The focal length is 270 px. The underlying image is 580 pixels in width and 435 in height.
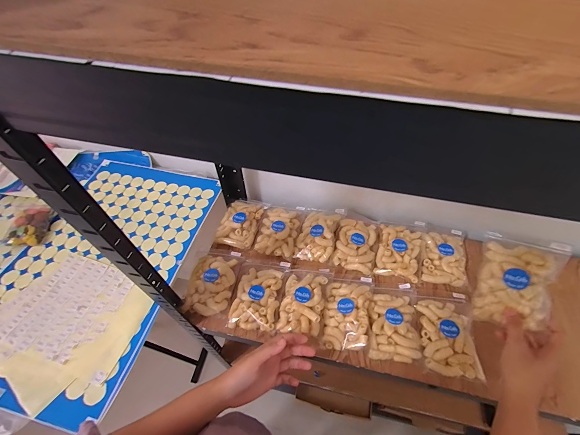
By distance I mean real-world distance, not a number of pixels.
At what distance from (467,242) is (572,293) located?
0.196 metres

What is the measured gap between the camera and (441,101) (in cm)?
9.3

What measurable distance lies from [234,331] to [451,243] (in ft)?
1.489

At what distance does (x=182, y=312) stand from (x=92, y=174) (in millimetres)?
463

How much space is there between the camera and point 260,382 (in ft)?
1.263

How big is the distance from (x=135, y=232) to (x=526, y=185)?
626 millimetres

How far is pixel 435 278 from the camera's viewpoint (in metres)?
0.517

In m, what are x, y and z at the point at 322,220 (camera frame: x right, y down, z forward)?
(0.071, 0.006, 0.590)

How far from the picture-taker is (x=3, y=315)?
0.462 meters

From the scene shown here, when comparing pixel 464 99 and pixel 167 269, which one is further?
pixel 167 269

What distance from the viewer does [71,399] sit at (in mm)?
386

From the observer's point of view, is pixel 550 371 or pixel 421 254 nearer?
pixel 550 371

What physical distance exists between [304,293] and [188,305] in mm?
205

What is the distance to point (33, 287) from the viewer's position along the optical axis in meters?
0.490

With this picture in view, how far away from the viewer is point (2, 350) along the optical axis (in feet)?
1.405

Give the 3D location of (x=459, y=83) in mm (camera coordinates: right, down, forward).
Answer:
(58, -46, 93)

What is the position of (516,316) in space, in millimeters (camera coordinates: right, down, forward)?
(312, 136, 375)

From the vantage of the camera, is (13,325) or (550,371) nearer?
(550,371)

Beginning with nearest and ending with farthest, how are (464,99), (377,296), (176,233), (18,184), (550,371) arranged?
(464,99) → (550,371) → (377,296) → (176,233) → (18,184)

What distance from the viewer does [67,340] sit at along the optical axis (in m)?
0.436

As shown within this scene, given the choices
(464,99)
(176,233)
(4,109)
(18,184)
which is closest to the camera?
(464,99)

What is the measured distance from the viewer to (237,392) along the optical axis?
35.3 cm

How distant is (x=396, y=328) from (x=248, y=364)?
25.2 centimetres
